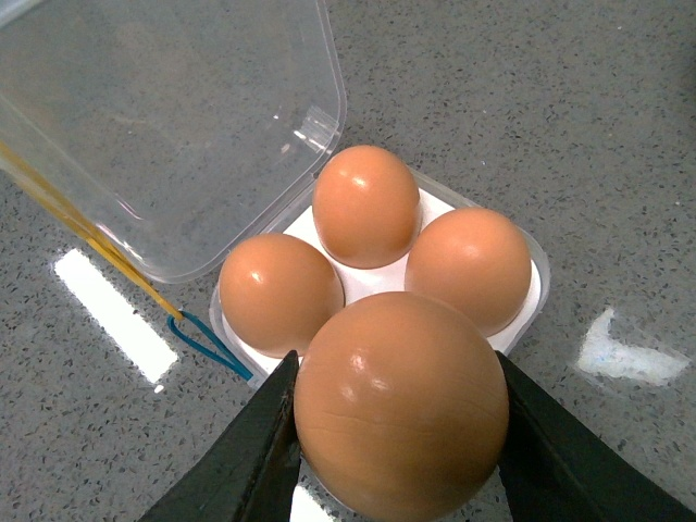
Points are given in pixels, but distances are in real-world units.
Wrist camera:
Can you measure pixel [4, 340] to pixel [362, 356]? about 8.6 inches
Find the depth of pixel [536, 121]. about 8.5 inches
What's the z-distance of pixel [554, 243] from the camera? about 7.3 inches
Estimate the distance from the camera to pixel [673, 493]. about 5.4 inches
